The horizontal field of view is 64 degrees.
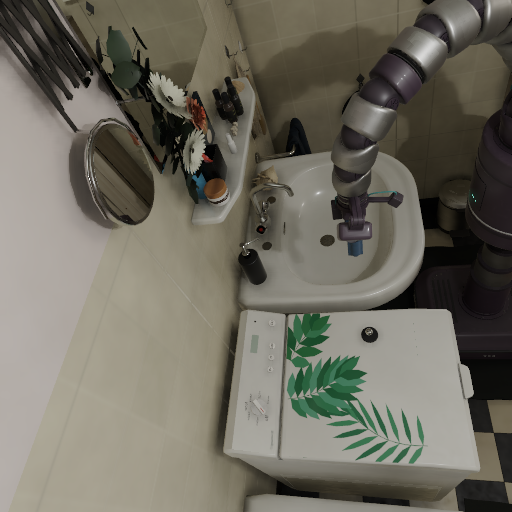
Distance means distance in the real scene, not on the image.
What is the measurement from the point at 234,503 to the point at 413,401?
0.621 m

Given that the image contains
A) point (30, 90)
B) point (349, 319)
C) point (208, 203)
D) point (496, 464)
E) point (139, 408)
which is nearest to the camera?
point (30, 90)

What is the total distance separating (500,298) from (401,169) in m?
0.679

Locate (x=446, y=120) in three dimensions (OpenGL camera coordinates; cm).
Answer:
(87.1, 62.0, -186.6)

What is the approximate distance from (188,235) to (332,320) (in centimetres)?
48.5

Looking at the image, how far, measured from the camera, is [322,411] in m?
1.050

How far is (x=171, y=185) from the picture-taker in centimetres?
95.7

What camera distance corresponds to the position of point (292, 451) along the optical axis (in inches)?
40.11

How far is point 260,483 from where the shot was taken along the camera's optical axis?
1470 millimetres

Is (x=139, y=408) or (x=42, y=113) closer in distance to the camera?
(x=42, y=113)

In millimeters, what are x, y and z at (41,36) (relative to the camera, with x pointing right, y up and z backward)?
(-311, 318, -592)

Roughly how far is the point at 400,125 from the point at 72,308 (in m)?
1.752

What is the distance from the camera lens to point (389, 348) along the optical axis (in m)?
1.091

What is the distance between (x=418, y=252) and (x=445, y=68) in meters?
0.900

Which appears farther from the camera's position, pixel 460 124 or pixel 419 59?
pixel 460 124

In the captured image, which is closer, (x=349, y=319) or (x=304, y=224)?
(x=349, y=319)

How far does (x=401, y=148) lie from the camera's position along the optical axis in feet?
6.634

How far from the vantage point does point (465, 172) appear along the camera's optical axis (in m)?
2.111

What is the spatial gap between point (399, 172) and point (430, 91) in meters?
0.554

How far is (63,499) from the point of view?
570mm

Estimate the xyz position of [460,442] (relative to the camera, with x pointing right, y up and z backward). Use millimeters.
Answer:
(468, -427, -934)

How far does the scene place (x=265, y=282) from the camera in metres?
1.353

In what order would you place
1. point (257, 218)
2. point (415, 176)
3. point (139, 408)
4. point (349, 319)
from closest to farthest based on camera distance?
point (139, 408) → point (349, 319) → point (257, 218) → point (415, 176)
